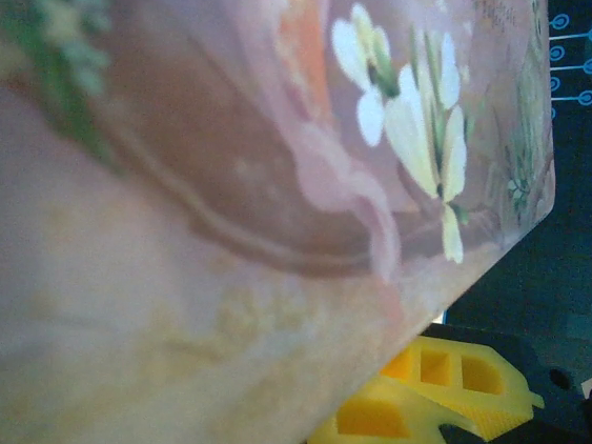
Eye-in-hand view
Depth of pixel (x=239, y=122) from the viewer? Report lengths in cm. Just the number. 5.2
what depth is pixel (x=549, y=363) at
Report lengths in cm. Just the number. 57.3
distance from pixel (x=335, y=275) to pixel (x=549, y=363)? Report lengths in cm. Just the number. 64.4
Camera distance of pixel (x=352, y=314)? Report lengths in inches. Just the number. 2.6
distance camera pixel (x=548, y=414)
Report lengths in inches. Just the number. 4.2
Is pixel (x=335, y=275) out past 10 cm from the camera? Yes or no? No
